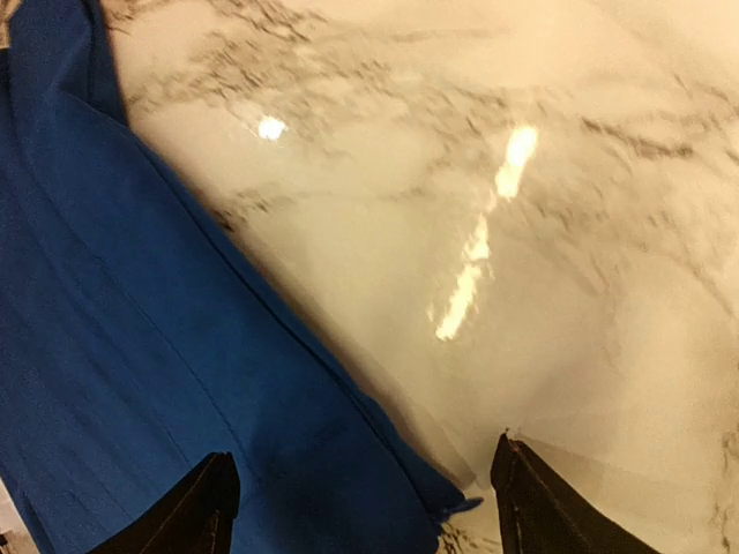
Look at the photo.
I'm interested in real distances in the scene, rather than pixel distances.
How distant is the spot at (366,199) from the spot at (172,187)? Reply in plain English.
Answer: Roughly 0.070 m.
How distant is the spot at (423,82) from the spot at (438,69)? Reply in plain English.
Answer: Roughly 0.005 m.
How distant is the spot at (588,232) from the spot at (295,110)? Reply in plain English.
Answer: Roughly 0.088 m.
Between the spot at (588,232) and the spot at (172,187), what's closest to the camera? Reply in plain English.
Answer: It looks like the spot at (588,232) is nearer.
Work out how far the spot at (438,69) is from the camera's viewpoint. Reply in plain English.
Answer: The camera is 0.094 m from the spot at (438,69).
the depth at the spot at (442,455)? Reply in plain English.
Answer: It's about 0.103 m away.
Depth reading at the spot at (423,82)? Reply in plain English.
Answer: 0.096 m or so.
